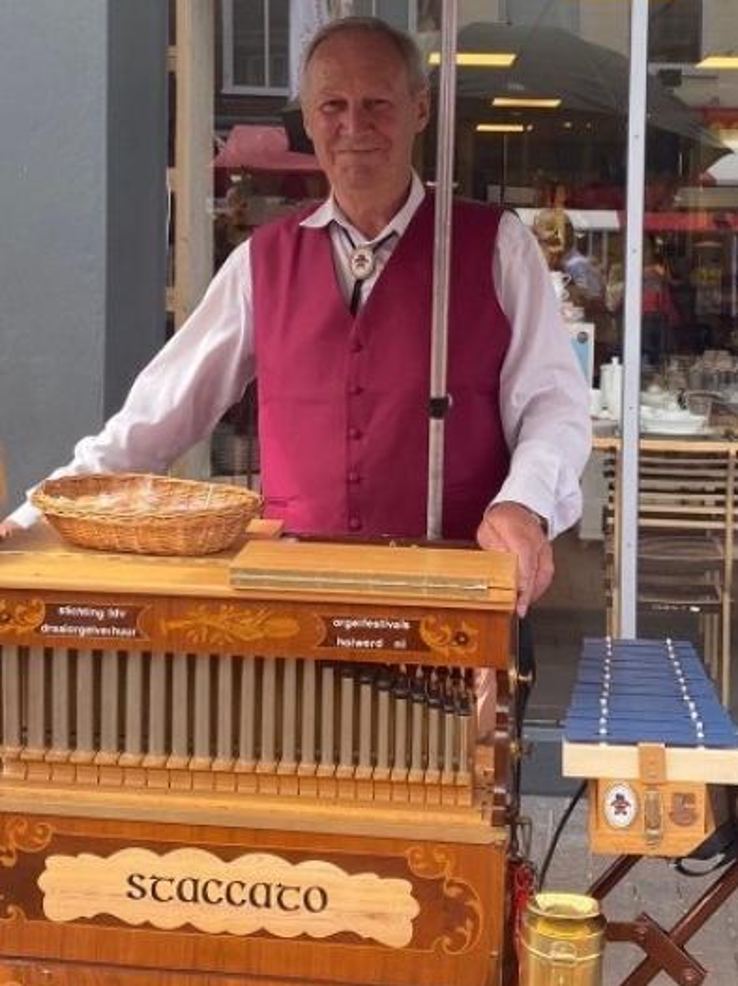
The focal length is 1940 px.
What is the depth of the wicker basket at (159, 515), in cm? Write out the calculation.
Edge pixels: (29, 501), (254, 519)
Actual span ≈ 33.9 cm
Span in the image = sqrt((254 - 29)^2 + (519 - 501)^2) = 226 px
Distance from the camera = focal length * actual span / span in the image = 1940 * 33.9 / 226 = 291.0 cm
